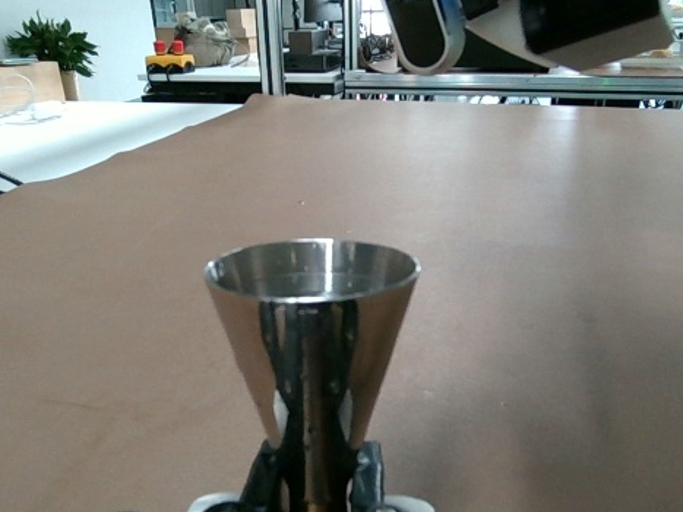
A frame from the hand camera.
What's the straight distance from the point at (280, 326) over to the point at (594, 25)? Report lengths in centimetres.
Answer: 16.9 cm.
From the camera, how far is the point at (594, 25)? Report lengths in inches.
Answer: 7.9 in.
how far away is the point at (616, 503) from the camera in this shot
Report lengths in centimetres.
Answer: 21.5 cm.
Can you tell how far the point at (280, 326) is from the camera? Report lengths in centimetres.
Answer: 10.4 cm.
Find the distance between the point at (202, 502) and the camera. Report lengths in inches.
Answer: 5.4 in.
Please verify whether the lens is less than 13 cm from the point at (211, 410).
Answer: No.
